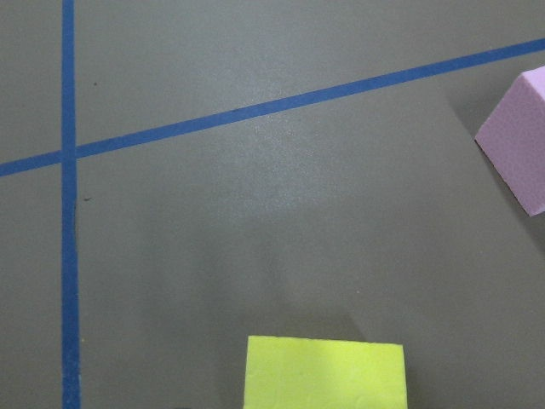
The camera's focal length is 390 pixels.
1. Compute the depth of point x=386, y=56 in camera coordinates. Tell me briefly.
Along the camera's viewing axis, point x=386, y=56 is 286 mm out.
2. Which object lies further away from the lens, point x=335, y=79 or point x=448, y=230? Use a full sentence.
Checking point x=335, y=79 against point x=448, y=230, the farther from the camera turns out to be point x=335, y=79.
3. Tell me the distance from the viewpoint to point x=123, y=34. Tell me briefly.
The image puts point x=123, y=34 at a depth of 309 mm.
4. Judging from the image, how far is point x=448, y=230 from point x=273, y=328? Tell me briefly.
Between point x=448, y=230 and point x=273, y=328, the distance is 116 mm.
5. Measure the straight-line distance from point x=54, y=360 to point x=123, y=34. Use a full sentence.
The actual distance between point x=54, y=360 and point x=123, y=34 is close to 238 mm.
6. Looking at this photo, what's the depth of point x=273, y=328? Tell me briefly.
The depth of point x=273, y=328 is 214 mm.
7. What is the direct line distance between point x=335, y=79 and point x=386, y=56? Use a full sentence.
Point x=386, y=56 lies at a distance from point x=335, y=79 of about 42 mm.
